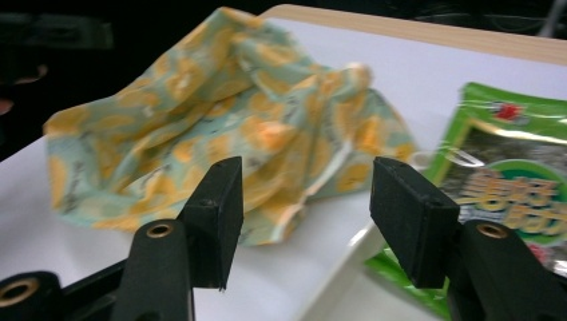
Relative to the camera, point (476,117) sits at a depth of 17.9 cm.
Relative to the camera, point (404,173) sits at a depth of 8.6 cm.
Relative to the camera, point (343,214) sits at a depth of 23.4 cm.
Relative to the camera, point (409,214) sits at a depth of 7.6 cm.
Relative to the camera, point (71,253) sits at a depth of 26.5 cm.
Relative to the camera, point (325,46) sits at a depth of 41.9 cm.
Between point (343,214) and point (325,46), the distance is 27.9 cm.
